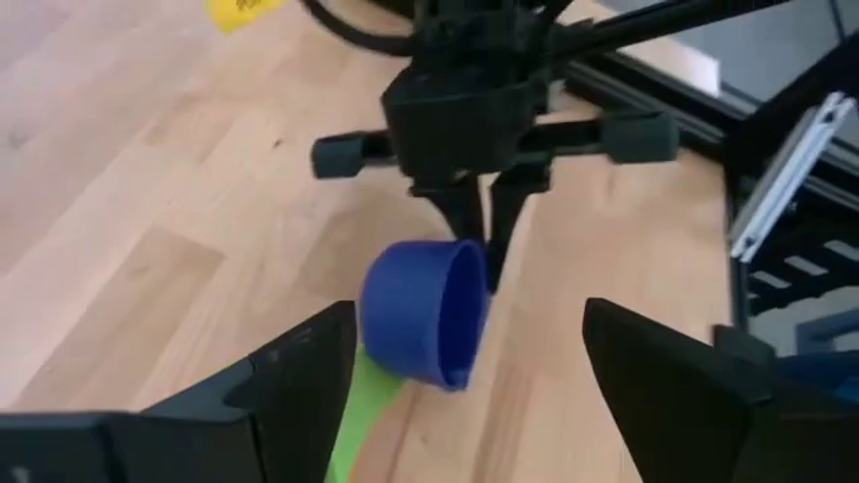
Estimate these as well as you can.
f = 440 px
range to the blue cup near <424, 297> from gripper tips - 8.9 centimetres
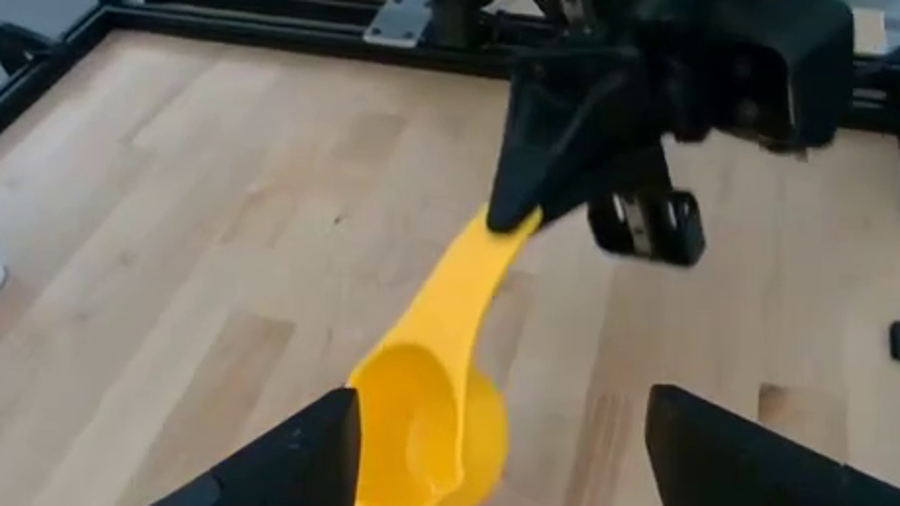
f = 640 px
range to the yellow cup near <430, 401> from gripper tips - 14.0 centimetres
